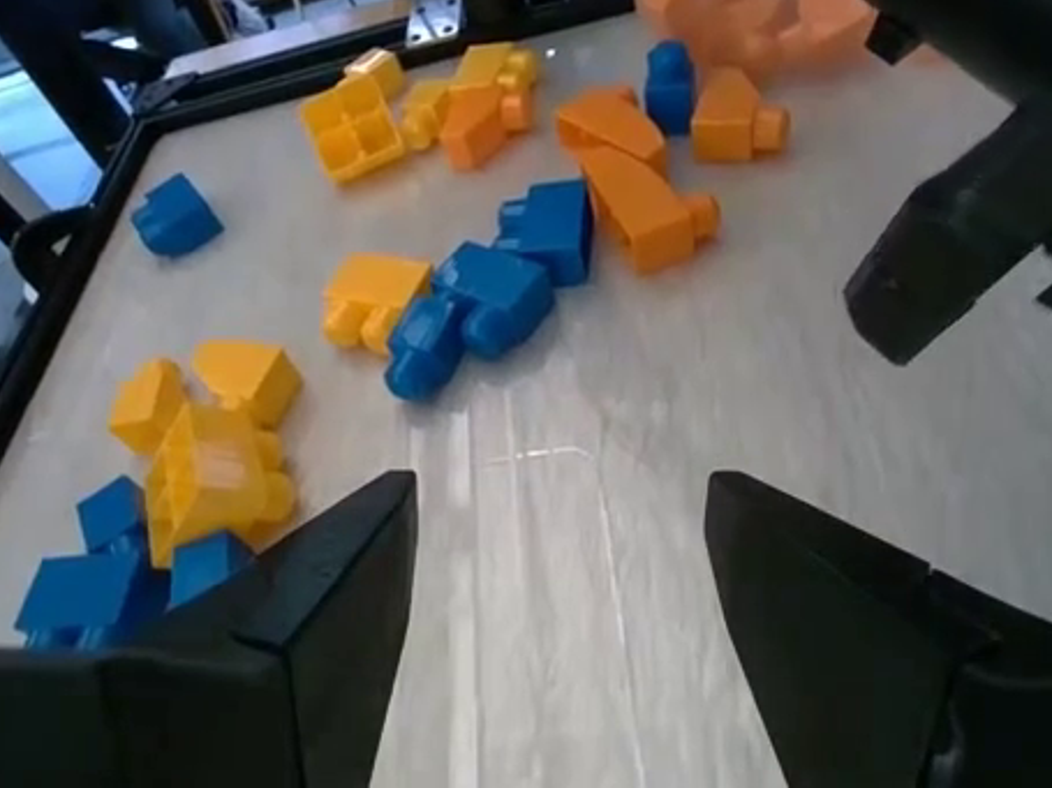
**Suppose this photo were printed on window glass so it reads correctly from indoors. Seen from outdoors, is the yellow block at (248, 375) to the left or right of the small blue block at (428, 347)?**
right

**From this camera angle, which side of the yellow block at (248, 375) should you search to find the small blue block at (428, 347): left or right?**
right

